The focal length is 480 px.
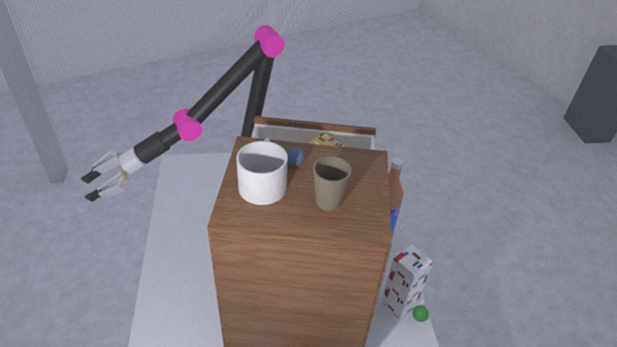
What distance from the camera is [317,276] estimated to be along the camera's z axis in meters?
0.901

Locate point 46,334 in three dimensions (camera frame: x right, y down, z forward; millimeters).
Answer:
(-1138, 700, 2090)

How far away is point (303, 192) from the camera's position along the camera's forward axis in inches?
35.99

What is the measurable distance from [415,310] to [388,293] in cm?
8.3

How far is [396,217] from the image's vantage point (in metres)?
1.399

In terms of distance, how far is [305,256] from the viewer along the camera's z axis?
865 millimetres

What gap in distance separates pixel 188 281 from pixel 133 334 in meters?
0.194

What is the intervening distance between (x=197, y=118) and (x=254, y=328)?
1.688 ft

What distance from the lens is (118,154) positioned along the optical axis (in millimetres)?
1225

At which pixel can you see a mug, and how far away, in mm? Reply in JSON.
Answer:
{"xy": [261, 162], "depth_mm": 932}

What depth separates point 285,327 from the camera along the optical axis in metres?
1.041

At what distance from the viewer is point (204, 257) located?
1.387m

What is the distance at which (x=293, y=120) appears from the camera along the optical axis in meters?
1.103

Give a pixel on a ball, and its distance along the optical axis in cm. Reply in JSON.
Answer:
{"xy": [295, 156], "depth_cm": 93.8}

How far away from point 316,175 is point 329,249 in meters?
0.134

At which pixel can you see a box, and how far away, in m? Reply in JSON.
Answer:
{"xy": [406, 281], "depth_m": 1.175}

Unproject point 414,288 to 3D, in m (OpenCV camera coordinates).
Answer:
(0.262, 0.285, 1.191)
